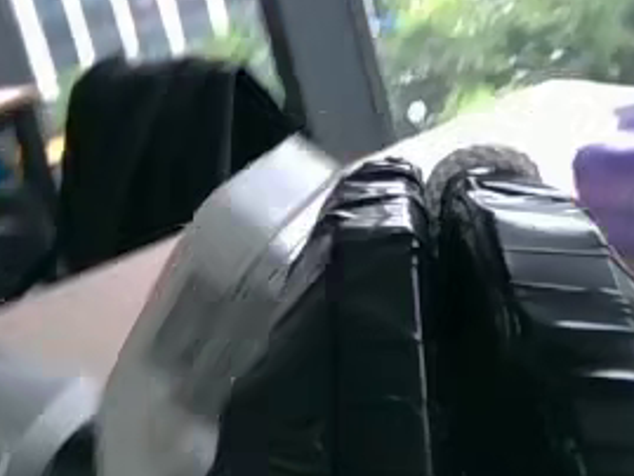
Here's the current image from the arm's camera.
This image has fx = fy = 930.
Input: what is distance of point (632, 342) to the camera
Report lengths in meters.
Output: 0.064 meters
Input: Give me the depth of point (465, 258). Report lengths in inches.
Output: 3.0 inches
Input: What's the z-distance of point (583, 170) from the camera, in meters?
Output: 0.510 meters
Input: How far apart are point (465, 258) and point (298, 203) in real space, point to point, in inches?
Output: 2.9 inches
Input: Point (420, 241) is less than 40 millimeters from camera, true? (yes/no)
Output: No
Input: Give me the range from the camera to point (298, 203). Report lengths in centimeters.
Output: 14.7 centimeters
